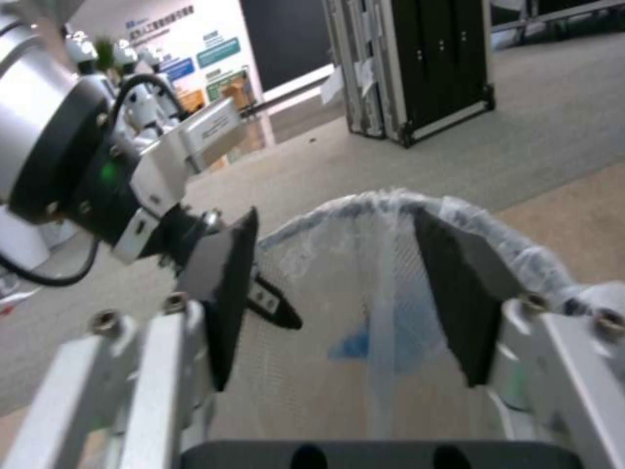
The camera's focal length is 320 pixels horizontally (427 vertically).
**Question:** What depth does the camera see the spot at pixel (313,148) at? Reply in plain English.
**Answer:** The spot at pixel (313,148) sits about 2.18 m away.

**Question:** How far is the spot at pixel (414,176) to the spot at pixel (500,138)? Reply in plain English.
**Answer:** Looks like 0.36 m.

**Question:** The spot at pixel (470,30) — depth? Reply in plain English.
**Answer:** 1.40 m.

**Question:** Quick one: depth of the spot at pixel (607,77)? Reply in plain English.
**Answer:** The depth is 1.32 m.

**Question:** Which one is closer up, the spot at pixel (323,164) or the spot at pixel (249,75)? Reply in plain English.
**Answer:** Closer: the spot at pixel (323,164)

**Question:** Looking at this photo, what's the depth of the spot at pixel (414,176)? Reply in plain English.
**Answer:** Somewhere near 1.24 m.

